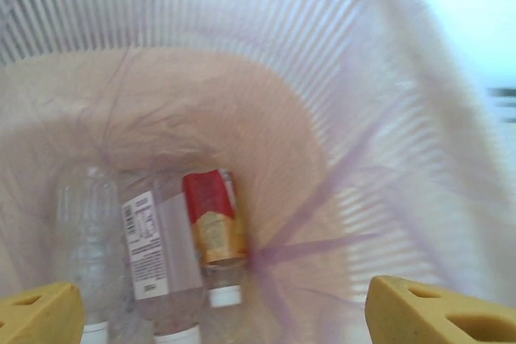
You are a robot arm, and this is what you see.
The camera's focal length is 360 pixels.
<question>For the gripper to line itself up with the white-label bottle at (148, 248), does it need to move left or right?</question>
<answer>left</answer>
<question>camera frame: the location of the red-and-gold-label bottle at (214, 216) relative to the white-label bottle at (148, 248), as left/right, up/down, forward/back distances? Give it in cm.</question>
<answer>6.2 centimeters right, then 2.9 centimeters up, then 0.8 centimeters forward</answer>
